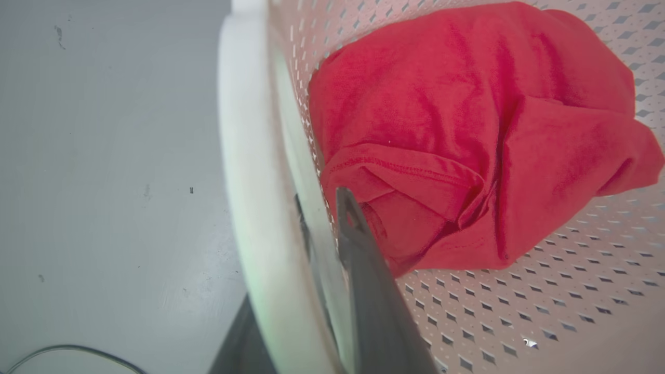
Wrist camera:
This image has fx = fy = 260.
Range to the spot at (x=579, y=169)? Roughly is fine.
0.22 m, roughly.
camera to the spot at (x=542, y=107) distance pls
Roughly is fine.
That's 0.22 m.
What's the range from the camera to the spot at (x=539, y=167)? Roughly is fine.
It's about 0.22 m away.
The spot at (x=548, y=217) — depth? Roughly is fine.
Its depth is about 0.23 m.
